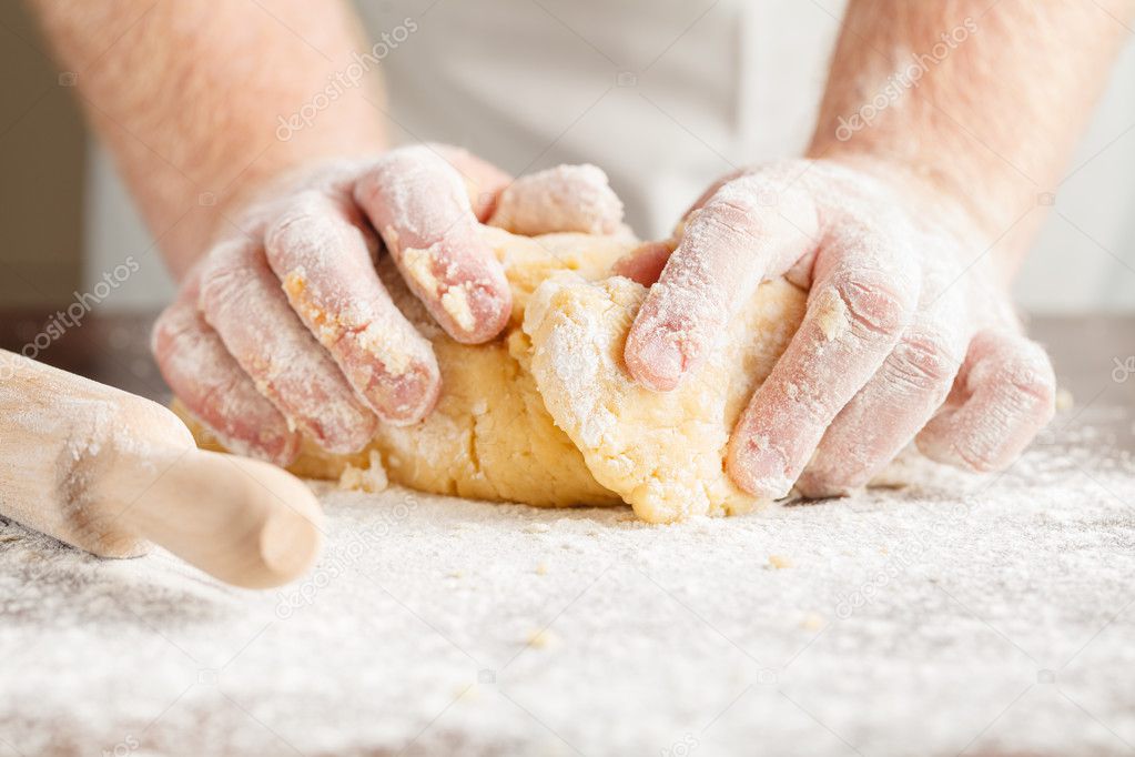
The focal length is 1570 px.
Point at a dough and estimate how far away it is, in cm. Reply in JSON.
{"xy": [571, 395], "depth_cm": 38.6}
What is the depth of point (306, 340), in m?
0.419
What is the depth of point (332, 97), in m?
0.542
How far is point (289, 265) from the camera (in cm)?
41.1
